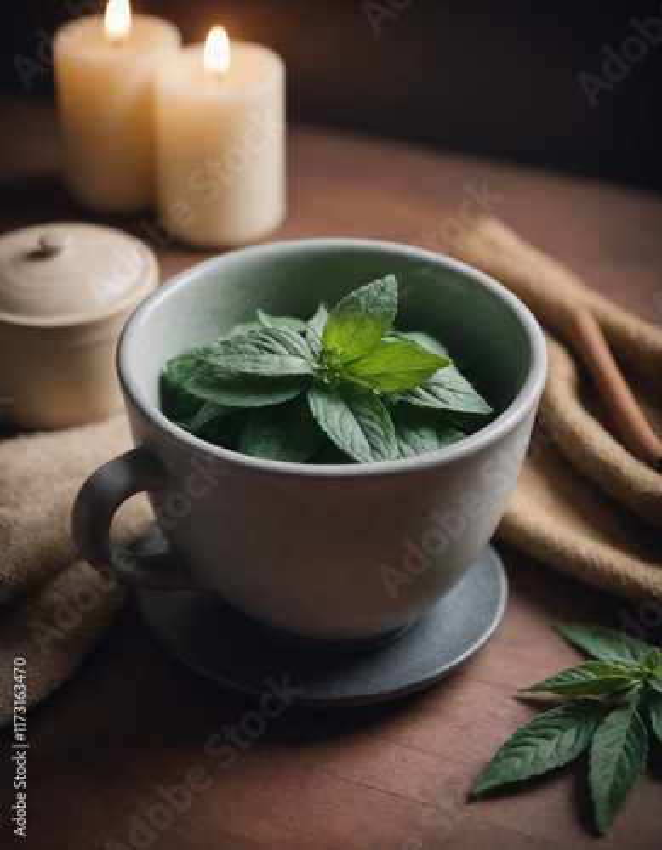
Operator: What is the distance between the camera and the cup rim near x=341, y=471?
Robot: 359 mm.
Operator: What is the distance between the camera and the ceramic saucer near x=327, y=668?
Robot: 408 mm.
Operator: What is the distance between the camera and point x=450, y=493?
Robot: 372 mm.
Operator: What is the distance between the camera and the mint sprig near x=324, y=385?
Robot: 393 mm.
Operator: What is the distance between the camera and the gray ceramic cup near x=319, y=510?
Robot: 364 mm.
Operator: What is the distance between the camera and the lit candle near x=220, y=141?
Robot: 580 mm.
